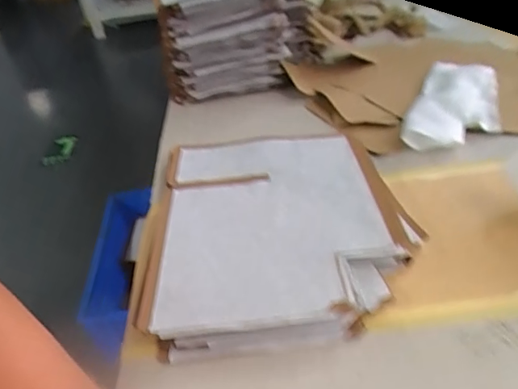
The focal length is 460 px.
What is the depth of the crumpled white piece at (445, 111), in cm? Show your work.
Edges: (401, 126), (502, 126)
Real size: about 11.8 cm
Apparent size = 502 - 401 = 101 px
Depth = focal length * real size / apparent size = 460 * 11.8 / 101 = 53.7 cm
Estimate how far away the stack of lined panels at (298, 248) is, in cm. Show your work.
Edges: (151, 237), (427, 237)
Real size: about 23.7 cm
Apparent size = 427 - 151 = 276 px
Depth = focal length * real size / apparent size = 460 * 23.7 / 276 = 39.5 cm
